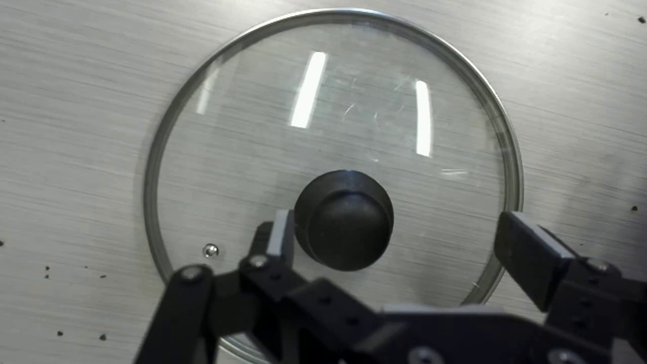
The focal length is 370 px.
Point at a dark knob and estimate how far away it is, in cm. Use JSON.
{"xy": [342, 208], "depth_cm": 19.0}
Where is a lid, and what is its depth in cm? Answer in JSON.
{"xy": [337, 90], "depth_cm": 24.0}
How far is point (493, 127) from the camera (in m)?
0.251
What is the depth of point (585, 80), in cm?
25.1
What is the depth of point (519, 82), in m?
0.248
